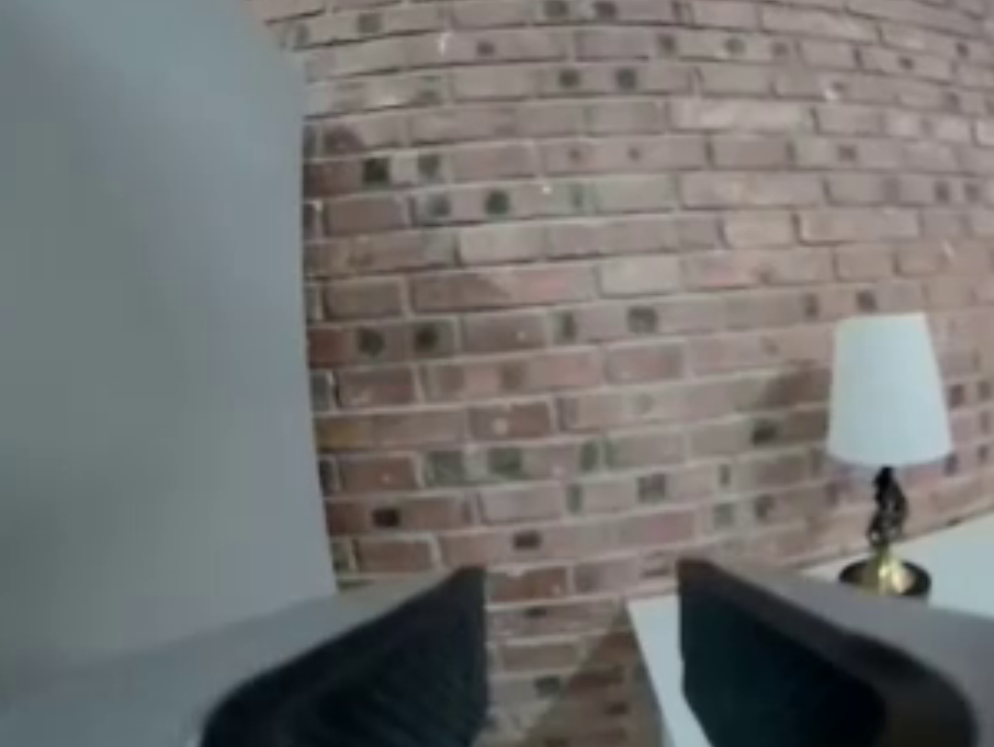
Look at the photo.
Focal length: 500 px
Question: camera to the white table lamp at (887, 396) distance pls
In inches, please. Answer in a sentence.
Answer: The picture puts the white table lamp at (887, 396) at a depth of 20.3 inches.

